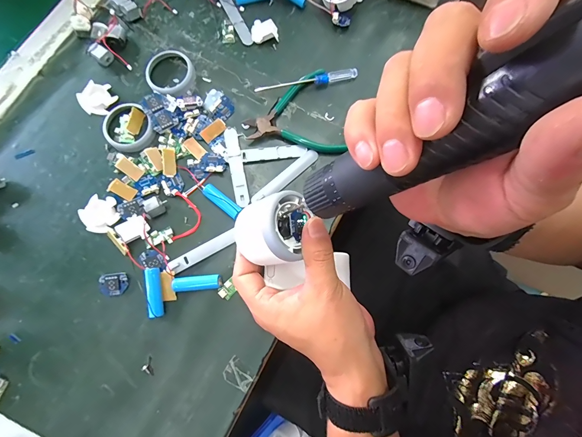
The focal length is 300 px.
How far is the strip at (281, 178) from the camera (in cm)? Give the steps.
Edges: (253, 202), (315, 151)
Physical size across the view ≈ 9.2 cm
Size in pixels = √((315 - 253)² + (202 - 151)²) = 80 px
Depth = focal length · physical size / size in pixels = 300 · 9.2 / 80 = 34.5 cm
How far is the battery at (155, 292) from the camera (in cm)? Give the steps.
Edges: (151, 268), (156, 317)
Physical size across the view ≈ 5.1 cm
Size in pixels = √((156 - 151)² + (317 - 268)²) = 49 px
Depth = focal length · physical size / size in pixels = 300 · 5.1 / 49 = 31.2 cm
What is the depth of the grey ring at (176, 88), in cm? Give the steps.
Edges: (144, 72), (195, 72)
Physical size across the view ≈ 6.2 cm
Size in pixels = 195 - 144 = 51 px
Depth = focal length · physical size / size in pixels = 300 · 6.2 / 51 = 36.5 cm
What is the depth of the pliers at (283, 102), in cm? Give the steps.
Edges: (246, 138), (356, 70)
Physical size across the view ≈ 15.4 cm
Size in pixels = √((356 - 246)² + (138 - 70)²) = 129 px
Depth = focal length · physical size / size in pixels = 300 · 15.4 / 129 = 35.8 cm
